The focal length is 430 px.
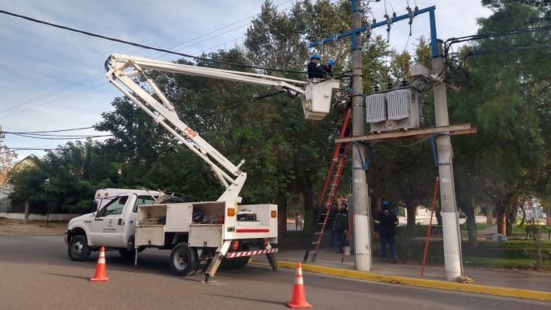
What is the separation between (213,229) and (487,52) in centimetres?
794

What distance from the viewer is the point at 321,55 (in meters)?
20.0

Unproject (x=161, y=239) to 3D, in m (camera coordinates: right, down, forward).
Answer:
(-2.87, 2.14, 10.94)

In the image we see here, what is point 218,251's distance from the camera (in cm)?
980

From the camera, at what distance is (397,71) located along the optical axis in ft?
60.6

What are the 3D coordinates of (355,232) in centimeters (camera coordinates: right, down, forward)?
(214, 207, 1162)

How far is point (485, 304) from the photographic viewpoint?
788 cm

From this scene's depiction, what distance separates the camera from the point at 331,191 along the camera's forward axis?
41.2ft

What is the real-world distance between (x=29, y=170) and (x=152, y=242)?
90.2 ft

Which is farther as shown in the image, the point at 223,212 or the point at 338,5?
the point at 338,5

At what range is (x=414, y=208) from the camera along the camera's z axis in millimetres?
26234

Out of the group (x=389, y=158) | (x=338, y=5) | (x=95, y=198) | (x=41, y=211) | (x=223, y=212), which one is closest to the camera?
(x=223, y=212)

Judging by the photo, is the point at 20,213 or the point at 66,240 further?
the point at 20,213

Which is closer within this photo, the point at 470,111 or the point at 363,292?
the point at 363,292

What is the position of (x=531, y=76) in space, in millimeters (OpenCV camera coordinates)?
(6496, -1998, 11016)

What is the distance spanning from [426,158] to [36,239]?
1931cm

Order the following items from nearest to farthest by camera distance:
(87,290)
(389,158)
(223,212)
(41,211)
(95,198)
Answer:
1. (87,290)
2. (223,212)
3. (95,198)
4. (389,158)
5. (41,211)

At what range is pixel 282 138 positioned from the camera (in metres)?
15.9

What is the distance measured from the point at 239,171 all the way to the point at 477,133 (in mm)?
6583

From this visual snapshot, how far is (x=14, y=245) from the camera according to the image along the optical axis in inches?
720

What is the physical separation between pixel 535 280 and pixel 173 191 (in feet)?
35.8

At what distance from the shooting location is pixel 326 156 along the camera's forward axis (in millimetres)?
16359

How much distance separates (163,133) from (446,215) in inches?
419
